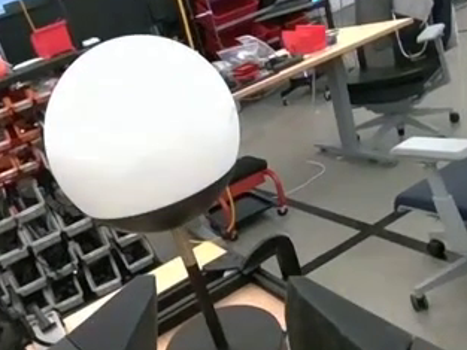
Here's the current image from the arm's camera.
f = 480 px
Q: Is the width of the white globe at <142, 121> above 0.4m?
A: No
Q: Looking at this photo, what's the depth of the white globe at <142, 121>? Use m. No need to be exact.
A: 0.43m
